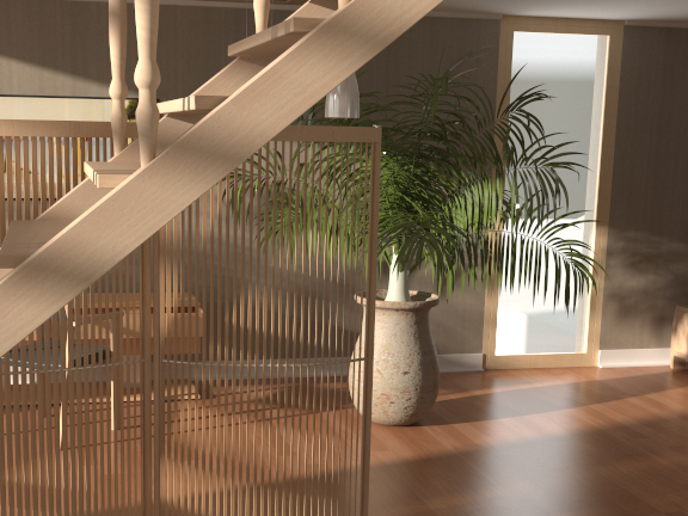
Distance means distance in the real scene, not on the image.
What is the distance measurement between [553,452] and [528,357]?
6.68 feet

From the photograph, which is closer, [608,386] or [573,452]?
[573,452]

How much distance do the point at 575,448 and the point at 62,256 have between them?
4.02m

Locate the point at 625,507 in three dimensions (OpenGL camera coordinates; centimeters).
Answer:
(126, -112, -475)

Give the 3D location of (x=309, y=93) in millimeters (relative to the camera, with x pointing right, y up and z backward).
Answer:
(-74, 347, -2282)

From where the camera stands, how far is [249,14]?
674 centimetres

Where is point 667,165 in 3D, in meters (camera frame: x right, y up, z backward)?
(2.27, 0.64, -7.65)

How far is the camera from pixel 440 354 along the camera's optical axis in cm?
737

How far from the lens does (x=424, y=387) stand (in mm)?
5827

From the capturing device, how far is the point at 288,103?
2.27 meters

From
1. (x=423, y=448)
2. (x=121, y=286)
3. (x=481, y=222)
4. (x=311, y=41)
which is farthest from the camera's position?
(x=481, y=222)

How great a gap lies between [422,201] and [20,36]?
2.65m

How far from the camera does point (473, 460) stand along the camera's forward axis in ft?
17.6

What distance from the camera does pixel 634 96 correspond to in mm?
7524

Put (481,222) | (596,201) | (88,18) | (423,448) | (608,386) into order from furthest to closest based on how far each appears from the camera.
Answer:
(596,201) > (608,386) > (88,18) > (481,222) > (423,448)

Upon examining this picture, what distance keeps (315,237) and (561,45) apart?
220 centimetres

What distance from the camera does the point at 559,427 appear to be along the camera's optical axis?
6044 millimetres

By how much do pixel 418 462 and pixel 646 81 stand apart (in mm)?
3597

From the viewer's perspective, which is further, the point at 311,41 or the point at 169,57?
the point at 169,57

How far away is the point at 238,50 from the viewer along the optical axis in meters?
2.98

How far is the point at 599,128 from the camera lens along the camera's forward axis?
24.6 feet

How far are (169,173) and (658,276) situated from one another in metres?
6.12
